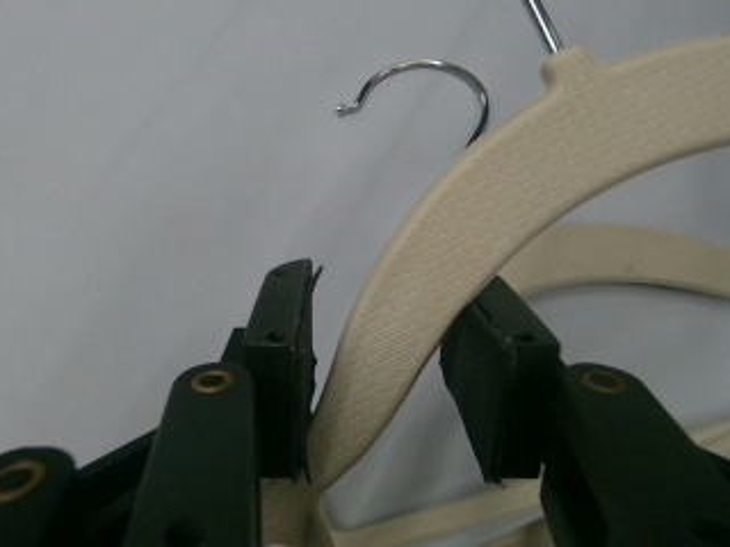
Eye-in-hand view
camera-to-surface at (313, 83) minus camera-to-surface at (573, 103)? A rough figure will do. Spell it out.
Answer:
Twelve centimetres.
what is distance of the textured shoulder at (550, 147) to the camera
A rough figure will do. Spell it out.
Answer:
Seven centimetres.
I want to know how far the surface at (21, 363) is from the camera. A rough figure will do. Spell it out.
Answer:
Fifteen centimetres.
I'm checking: the surface at (619, 395) further than 4 centimetres from the camera? Reply YES or NO.
Answer:
YES.
Depth reading at the surface at (687, 313)? A rough figure will do. Spell it out.
Answer:
Fourteen centimetres.
Which of the surface at (201, 304) and the surface at (601, 420) is at the front, depth-wise?
Answer:
The surface at (601, 420).
Compute the norm of the vector from the surface at (313, 83) to the textured shoulder at (550, 147). A rough figure will do. Spell it out.
Answer:
Fourteen centimetres.
